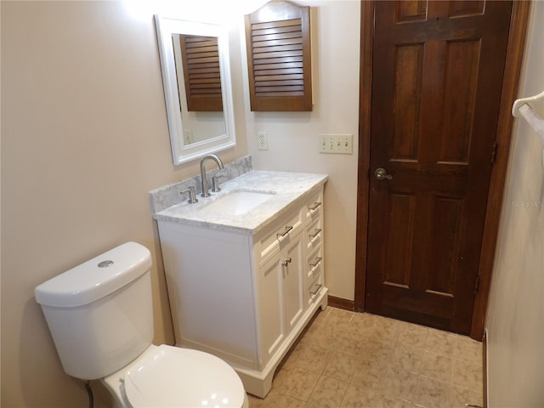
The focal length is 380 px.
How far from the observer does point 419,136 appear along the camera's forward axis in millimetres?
1980

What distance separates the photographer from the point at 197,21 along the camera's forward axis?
6.33ft

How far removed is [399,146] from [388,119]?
159mm

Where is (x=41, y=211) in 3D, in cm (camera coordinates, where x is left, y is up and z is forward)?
(80, -3, 132)

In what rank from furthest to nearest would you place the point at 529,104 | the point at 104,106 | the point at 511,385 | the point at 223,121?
the point at 223,121 > the point at 104,106 > the point at 511,385 > the point at 529,104

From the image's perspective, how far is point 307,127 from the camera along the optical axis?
2240 mm

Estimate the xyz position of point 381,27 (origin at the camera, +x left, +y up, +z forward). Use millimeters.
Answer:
(-548, 885, 1903)

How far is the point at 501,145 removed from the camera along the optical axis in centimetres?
181

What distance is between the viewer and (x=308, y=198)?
2.09m

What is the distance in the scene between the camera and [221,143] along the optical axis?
2188 millimetres

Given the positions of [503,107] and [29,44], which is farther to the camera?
[503,107]

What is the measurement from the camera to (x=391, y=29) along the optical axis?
1882 millimetres

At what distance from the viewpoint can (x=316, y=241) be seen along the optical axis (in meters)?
2.28

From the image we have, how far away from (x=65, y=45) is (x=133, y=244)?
788 mm

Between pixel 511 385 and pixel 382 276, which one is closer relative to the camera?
pixel 511 385

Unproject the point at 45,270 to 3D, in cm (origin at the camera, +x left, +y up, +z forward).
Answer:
(81, -24, 135)

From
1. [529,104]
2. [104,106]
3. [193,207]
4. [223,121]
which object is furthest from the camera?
[223,121]

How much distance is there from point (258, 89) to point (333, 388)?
167 cm

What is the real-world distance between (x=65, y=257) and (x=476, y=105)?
192 cm

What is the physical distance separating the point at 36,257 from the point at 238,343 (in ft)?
3.16

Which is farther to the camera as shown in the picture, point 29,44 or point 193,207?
point 193,207

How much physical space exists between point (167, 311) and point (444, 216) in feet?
5.08

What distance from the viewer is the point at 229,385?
1.35 meters
